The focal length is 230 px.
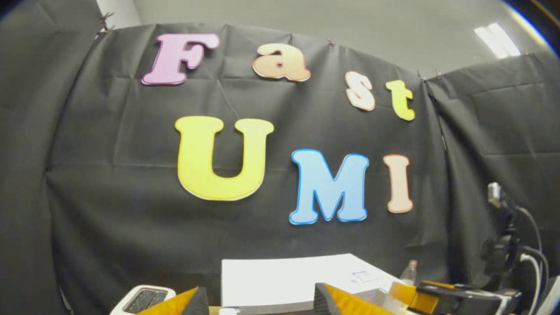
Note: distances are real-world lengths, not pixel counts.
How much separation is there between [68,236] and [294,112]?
104.0 centimetres

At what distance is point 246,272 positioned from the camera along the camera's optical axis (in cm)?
49.2

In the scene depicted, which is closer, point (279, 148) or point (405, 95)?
point (279, 148)

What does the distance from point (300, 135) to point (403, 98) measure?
0.78 meters

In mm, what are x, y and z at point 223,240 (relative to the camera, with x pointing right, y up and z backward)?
(-189, -313, -689)

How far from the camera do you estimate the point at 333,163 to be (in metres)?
0.91

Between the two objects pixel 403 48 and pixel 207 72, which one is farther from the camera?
pixel 403 48

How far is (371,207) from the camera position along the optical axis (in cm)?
90.7

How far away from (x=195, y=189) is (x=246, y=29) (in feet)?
3.02

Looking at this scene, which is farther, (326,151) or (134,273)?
(326,151)

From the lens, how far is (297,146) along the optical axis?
87.7 cm

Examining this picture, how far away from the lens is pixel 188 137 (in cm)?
74.4

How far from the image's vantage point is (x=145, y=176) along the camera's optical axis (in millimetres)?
650

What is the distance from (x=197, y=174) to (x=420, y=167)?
43.35 inches

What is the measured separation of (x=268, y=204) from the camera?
2.547 feet

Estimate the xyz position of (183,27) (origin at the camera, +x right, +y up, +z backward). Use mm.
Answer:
(-443, 764, -865)

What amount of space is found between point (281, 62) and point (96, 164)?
893 mm

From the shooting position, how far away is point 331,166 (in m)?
0.90

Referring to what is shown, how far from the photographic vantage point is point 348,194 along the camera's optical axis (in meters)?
0.89

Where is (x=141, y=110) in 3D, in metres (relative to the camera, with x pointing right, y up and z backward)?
(-0.499, 0.220, -0.704)

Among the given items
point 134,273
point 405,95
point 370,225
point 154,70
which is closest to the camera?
point 134,273

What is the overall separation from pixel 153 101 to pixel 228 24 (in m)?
0.62

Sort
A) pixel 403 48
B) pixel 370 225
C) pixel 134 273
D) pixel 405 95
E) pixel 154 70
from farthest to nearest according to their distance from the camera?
1. pixel 403 48
2. pixel 405 95
3. pixel 370 225
4. pixel 154 70
5. pixel 134 273
